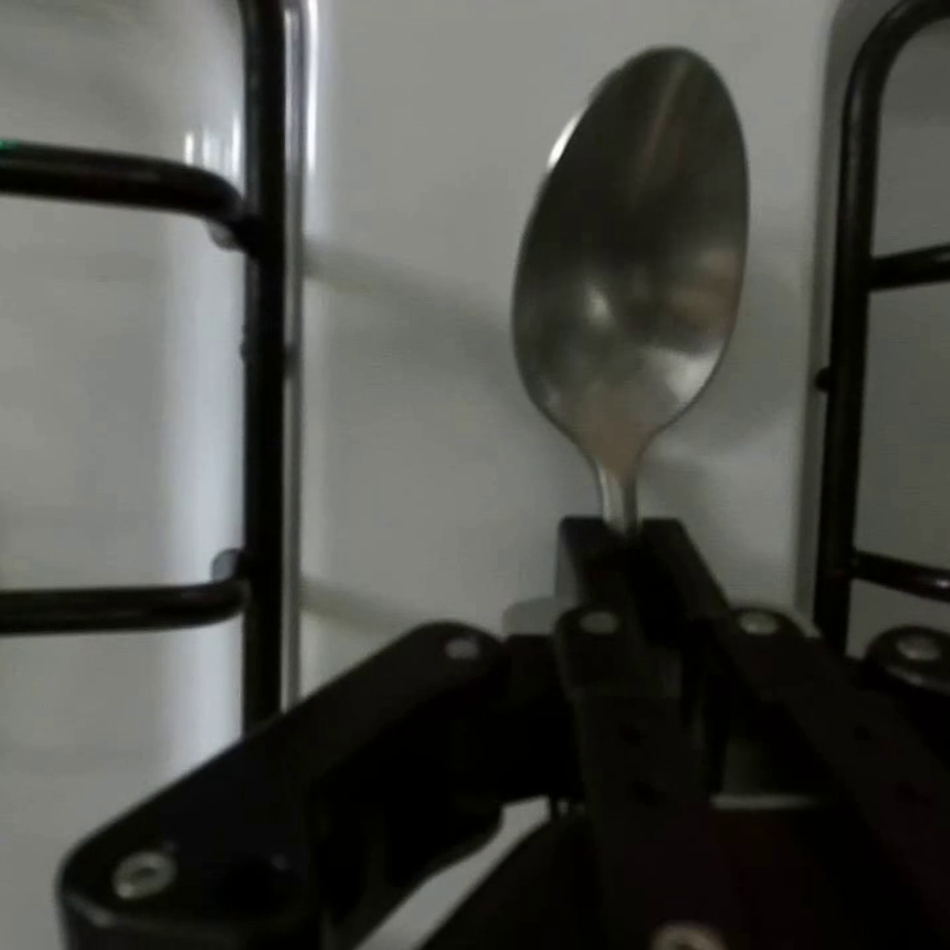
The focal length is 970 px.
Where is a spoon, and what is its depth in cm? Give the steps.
Pixel: (637, 244)
Edges: (570, 440), (707, 62)
Size in the image = sqrt((707 - 570)^2 + (440 - 62)^2) = 402 px
True size ≈ 6.4 cm
Distance from the camera = focal length * true size / size in the image = 970 * 6.4 / 402 = 15.4 cm
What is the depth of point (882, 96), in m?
0.189
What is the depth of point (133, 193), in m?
0.128
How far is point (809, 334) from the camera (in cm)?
18.5
